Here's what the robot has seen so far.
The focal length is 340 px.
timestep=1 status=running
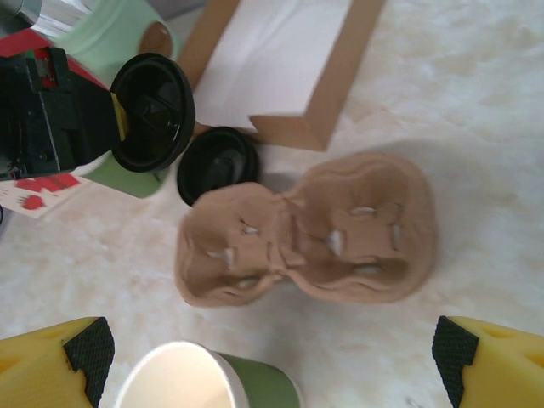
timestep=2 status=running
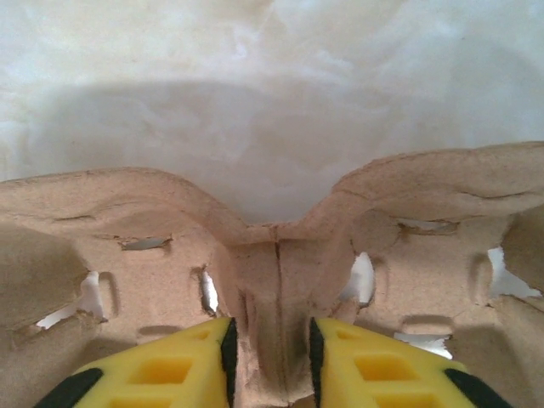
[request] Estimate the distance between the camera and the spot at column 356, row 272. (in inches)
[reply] 5.2in
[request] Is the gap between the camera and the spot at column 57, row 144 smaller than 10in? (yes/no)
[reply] yes
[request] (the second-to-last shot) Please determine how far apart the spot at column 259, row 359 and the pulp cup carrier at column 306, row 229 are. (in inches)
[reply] 4.5in
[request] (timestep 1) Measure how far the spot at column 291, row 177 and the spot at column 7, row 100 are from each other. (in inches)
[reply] 8.8in
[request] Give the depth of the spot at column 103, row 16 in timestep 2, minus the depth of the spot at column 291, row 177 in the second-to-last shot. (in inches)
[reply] -8.3in
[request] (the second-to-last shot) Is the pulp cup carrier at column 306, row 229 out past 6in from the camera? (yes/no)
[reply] yes
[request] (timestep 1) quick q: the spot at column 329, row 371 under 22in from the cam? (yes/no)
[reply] yes
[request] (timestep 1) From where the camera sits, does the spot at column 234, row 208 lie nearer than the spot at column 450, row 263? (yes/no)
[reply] no
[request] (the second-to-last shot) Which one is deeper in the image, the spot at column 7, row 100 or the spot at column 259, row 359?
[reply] the spot at column 259, row 359
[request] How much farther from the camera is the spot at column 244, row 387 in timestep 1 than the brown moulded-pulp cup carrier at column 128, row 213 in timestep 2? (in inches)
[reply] 3.3in
